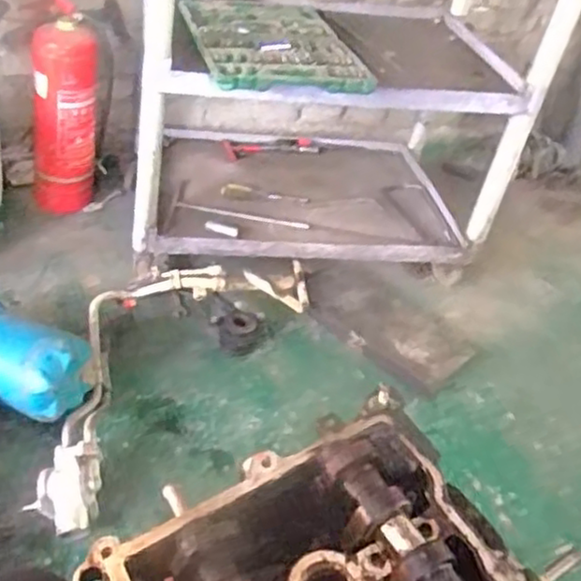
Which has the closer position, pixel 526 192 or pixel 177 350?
pixel 177 350

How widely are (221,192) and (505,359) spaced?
64.1cm

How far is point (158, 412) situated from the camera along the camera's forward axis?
44.49 inches

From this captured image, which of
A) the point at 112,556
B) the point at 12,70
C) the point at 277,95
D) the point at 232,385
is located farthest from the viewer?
the point at 12,70

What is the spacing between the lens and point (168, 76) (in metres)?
1.06

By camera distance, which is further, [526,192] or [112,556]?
[526,192]

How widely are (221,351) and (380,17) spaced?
778 mm

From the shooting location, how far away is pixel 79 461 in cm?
92.4

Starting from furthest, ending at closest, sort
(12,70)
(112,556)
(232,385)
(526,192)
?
(526,192) → (12,70) → (232,385) → (112,556)

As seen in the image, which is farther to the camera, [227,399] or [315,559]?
[227,399]

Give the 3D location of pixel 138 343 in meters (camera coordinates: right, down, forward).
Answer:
(-0.273, 0.093, 1.215)

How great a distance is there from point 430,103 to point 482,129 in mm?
809

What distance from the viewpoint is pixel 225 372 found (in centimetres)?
122.8

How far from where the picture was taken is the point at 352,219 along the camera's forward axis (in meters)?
1.40

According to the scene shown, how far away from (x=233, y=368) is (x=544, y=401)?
563 millimetres

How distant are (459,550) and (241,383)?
82.5 cm

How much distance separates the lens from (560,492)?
1183 mm

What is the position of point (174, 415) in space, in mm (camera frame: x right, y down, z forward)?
(-193, 201, 1130)

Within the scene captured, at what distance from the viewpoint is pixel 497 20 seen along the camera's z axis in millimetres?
1750

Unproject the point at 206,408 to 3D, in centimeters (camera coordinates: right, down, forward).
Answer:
(-14.3, 19.0, 114.8)

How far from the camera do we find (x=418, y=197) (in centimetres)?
145.1

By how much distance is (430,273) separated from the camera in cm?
151.9

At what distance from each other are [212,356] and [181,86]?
1.608 ft
